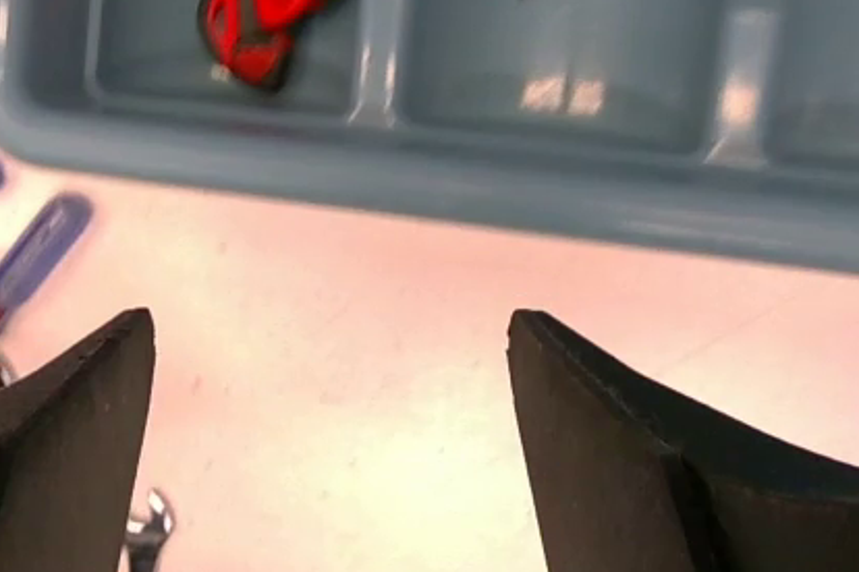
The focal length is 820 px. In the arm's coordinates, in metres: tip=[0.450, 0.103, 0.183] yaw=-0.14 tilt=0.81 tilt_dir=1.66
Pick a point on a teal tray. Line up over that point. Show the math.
Teal tray: at (494, 187)
Going straight down, the gripper lands at: (440, 233)
Gap right in the picture: about 0.025 m
Gap up in the picture: about 0.022 m
Picture right, in the arm's axes = (cos(yaw), sin(yaw)) = (cos(-0.14), sin(-0.14)) = (0.990, -0.140)
Picture up, in the arm's axes = (-sin(yaw), cos(yaw)) = (0.140, 0.990)
Move = gap right * picture right + gap up * picture up = 0.025 * (0.990, -0.140) + 0.022 * (0.140, 0.990) = (0.028, 0.018) m
Goal = tip + move = (0.450, 0.103) + (0.028, 0.018) = (0.478, 0.121) m
Length of the move = sqrt(0.028^2 + 0.018^2) = 0.033 m
Already lined up (within 0.02 m)? 0.033 >= 0.02, so no
